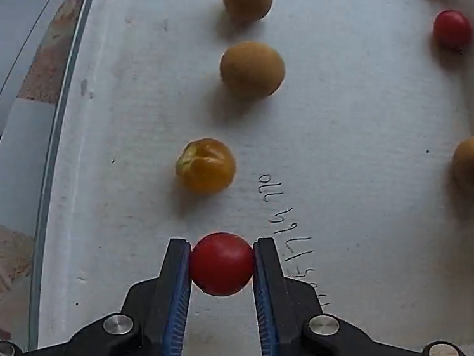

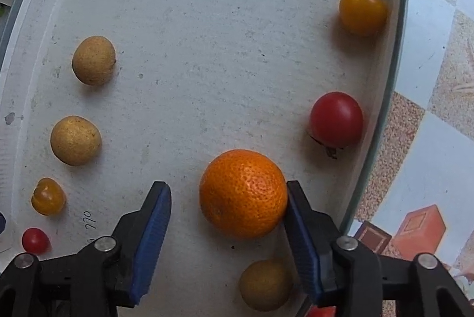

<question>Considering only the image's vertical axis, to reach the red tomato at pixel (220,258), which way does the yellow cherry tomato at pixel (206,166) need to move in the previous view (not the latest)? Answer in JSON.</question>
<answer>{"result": "down"}</answer>
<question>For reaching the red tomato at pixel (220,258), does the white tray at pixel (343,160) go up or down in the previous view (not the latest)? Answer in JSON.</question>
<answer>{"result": "down"}</answer>
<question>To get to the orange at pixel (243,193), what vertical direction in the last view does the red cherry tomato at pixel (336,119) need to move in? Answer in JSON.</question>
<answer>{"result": "down"}</answer>
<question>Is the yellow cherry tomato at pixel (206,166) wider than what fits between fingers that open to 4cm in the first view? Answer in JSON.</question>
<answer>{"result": false}</answer>
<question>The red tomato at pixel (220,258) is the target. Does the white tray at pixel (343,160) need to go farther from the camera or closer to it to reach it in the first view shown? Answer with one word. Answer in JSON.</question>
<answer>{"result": "closer"}</answer>
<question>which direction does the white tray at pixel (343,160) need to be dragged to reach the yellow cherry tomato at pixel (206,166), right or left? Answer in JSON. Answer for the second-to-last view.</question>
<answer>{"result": "left"}</answer>
